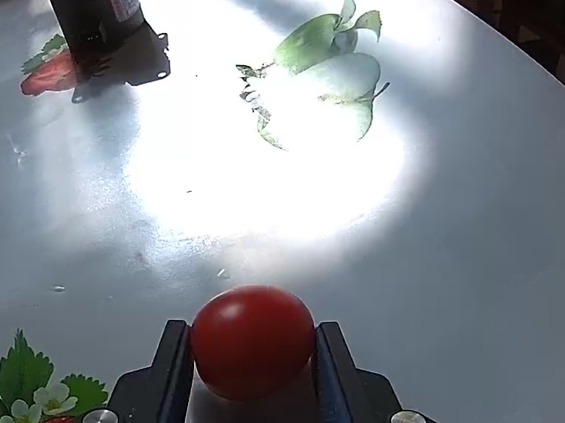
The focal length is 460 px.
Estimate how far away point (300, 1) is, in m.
0.241
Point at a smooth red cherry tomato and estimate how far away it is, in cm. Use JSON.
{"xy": [252, 337], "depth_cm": 10.5}
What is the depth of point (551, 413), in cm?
9.7
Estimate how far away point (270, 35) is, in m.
0.242
